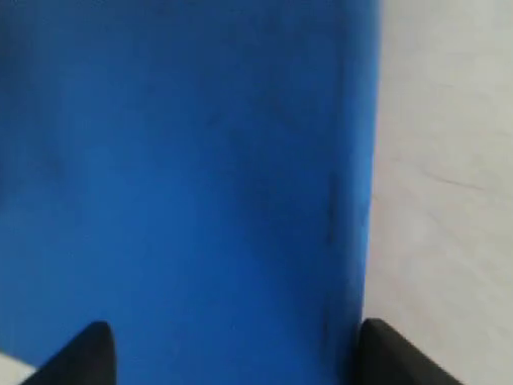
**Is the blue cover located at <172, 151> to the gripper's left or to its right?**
left

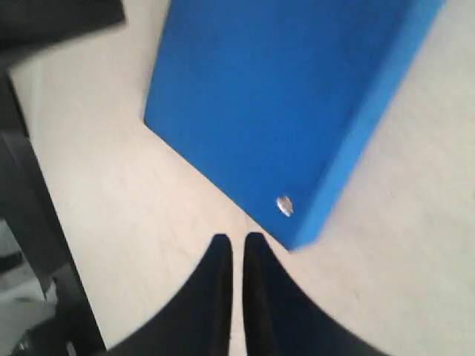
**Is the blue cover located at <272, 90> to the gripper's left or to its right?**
right

